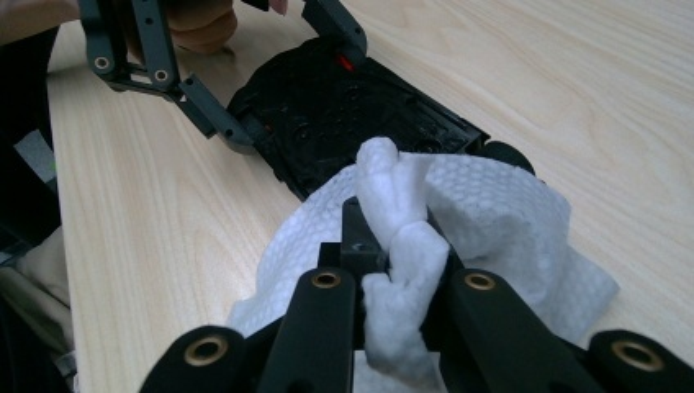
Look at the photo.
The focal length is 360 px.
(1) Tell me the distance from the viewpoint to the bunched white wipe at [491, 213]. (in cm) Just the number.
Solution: 8.5
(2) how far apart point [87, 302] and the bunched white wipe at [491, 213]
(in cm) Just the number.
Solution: 18.3
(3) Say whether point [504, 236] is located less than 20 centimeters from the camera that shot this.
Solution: Yes.
